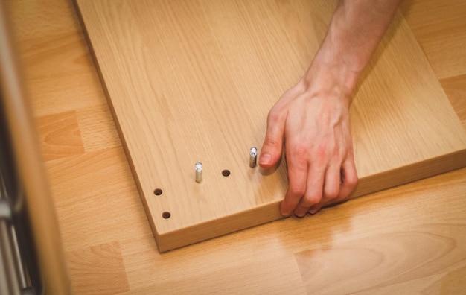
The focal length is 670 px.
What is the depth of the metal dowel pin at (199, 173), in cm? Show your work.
Opposite edges: (198, 162), (198, 183)
Actual size ≈ 2.9 cm
Size in the image = 183 − 162 = 21 px
Distance from the camera = focal length × actual size / size in the image = 670 × 2.9 / 21 = 92.5 cm
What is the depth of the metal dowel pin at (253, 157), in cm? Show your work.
Opposite edges: (253, 147), (253, 168)
Actual size ≈ 2.9 cm
Size in the image = 168 − 147 = 21 px
Distance from the camera = focal length × actual size / size in the image = 670 × 2.9 / 21 = 92.5 cm
